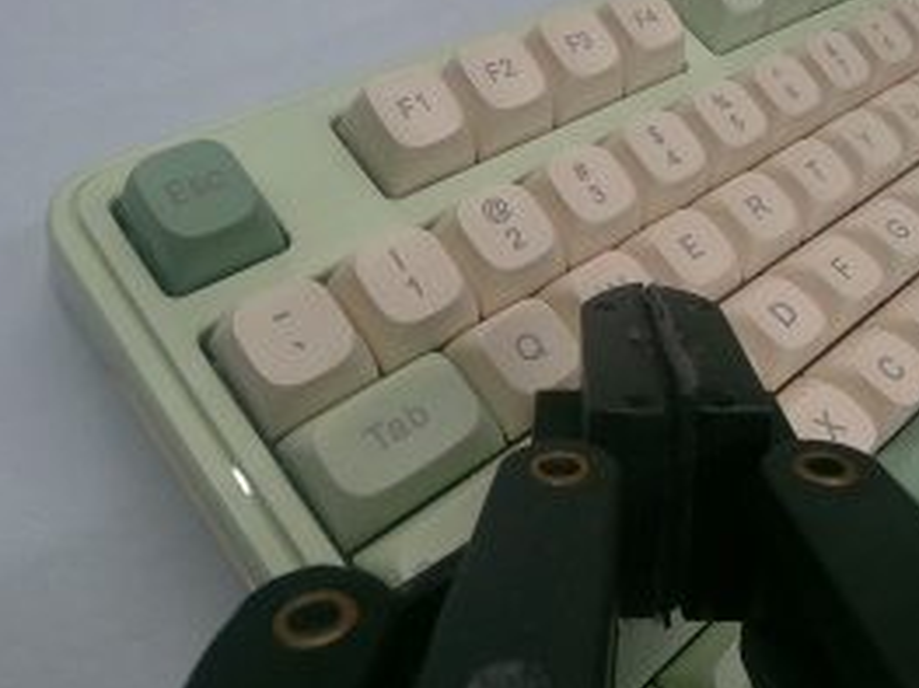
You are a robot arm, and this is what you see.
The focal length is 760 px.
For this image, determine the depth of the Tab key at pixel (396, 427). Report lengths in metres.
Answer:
Depth: 0.103 metres.
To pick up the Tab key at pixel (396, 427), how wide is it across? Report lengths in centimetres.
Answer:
Probably around 1.8 centimetres.
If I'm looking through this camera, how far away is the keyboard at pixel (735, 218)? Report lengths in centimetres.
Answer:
I'd estimate 14.0 centimetres.
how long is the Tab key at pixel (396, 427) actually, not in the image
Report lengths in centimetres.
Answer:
I'd guess 2.6 centimetres.
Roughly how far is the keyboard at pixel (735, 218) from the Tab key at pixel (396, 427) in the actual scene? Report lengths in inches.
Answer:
Roughly 2.9 inches.
